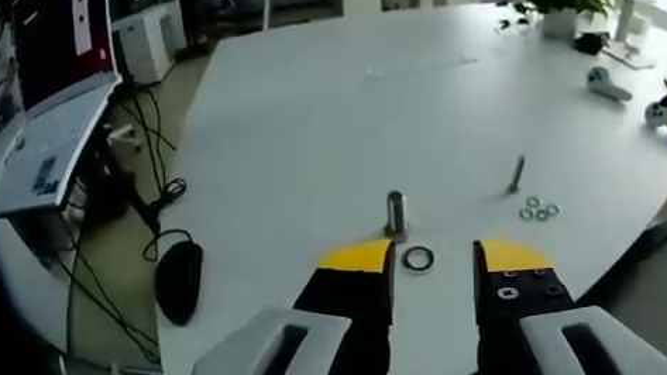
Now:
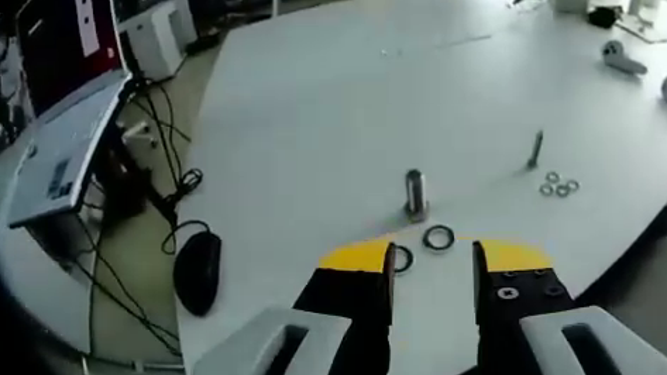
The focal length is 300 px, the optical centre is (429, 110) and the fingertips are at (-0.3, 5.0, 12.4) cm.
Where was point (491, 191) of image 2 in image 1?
[471, 213]
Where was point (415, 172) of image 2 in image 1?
[396, 194]
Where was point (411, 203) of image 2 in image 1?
[391, 224]
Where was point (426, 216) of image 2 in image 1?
[406, 237]
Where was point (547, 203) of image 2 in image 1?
[527, 227]
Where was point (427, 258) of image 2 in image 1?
[407, 278]
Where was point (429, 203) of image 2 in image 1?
[409, 224]
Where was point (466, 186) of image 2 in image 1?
[447, 209]
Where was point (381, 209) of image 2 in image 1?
[360, 228]
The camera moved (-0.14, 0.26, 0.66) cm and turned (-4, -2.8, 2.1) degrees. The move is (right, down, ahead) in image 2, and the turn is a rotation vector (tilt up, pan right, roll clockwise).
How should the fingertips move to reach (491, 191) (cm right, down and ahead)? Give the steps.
Match in image 1: (471, 213)
Lens distortion: small
With the camera's turn undone = (471, 213) rotated by (4, 2.8, -2.1) degrees = (488, 189)
Disparity in x = 488 − 491 = -3 px, too small to triangulate
Depth by eye ≈ 35.8 cm
Right of the camera ≈ 7.7 cm
Down from the camera ≈ 10.0 cm
From the fingertips = (right, down, depth) − fingertips = (7.7, 10.0, 35.8) − (-0.3, 5.0, 12.4) = (8.0, 5.0, 23.4) cm
Would the fingertips close on that exact spot? no
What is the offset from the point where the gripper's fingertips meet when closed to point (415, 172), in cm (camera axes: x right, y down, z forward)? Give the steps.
Match in image 1: (396, 194)
Lens distortion: small
With the camera's turn undone = (396, 194) rotated by (4, 2.8, -2.1) degrees = (414, 172)
Disparity in x = 414 − 415 = -1 px, too small to triangulate
Depth by eye ≈ 30.0 cm
Right of the camera = (x − centre x) × depth / focal length = (415 − 429) × 30.0 / 300 = -1.4 cm
Down from the camera = (y − centre y) × depth / focal length = (172 − 110) × 30.0 / 300 = 6.2 cm
From the fingertips = (right, down, depth) − fingertips = (-1.4, 6.2, 30.0) − (-0.3, 5.0, 12.4) = (-1.1, 1.2, 17.6) cm
Would the fingertips close on that exact spot? no
